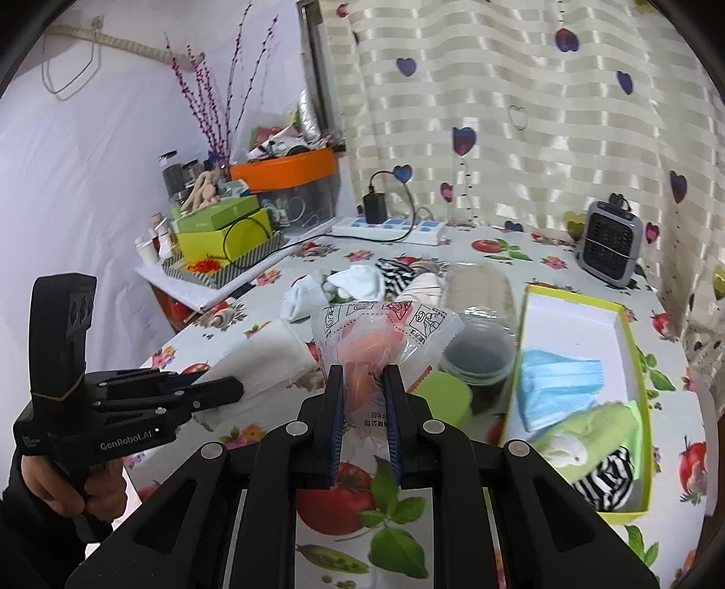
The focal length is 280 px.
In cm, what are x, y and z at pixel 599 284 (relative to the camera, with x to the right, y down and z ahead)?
(42.0, -3.4, 35.5)

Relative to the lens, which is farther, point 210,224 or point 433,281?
point 210,224

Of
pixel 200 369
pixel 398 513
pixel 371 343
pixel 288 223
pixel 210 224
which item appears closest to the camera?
pixel 371 343

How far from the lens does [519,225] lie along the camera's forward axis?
1.779 ft

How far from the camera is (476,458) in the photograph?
6.7cm

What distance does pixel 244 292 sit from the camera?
1.605 ft

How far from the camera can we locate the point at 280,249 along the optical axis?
64.2 cm

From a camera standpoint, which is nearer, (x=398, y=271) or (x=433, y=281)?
(x=433, y=281)

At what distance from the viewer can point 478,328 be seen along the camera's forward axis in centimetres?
23.5

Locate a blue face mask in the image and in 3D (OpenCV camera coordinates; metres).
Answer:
(559, 380), at (0.171, 0.066, 0.188)

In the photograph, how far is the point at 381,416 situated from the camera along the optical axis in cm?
11.8

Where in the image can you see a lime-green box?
[627,326]

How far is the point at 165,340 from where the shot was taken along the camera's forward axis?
1.011 m

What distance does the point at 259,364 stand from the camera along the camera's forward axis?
0.188 m

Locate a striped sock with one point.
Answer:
[605, 480]

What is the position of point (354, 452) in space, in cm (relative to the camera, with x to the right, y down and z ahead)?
(-0.5, 12.9, 21.8)

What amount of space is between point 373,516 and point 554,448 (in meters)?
0.142

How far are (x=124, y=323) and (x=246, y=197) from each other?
0.813m

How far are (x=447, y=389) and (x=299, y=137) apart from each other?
723 millimetres

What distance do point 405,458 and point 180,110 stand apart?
1.324 m
